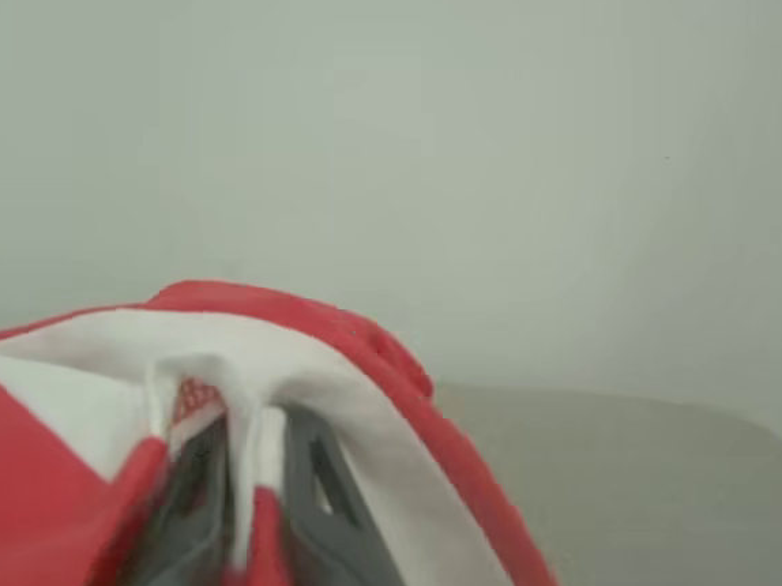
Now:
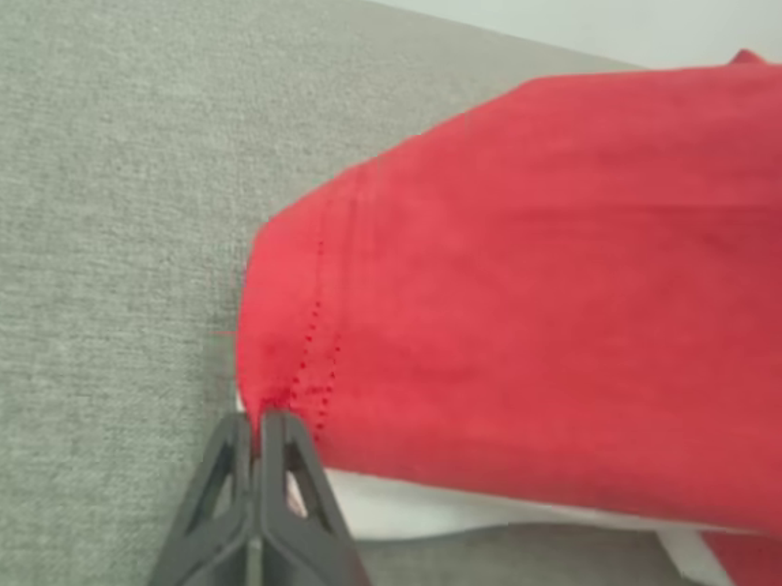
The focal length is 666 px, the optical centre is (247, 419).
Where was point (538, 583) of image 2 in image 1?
out of view
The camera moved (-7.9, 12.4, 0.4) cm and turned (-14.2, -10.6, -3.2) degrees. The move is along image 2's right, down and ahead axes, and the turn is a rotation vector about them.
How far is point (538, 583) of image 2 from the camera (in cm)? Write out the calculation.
Match in image 1: out of view, so can't triangulate
Depth by eye ≈ 13.0 cm
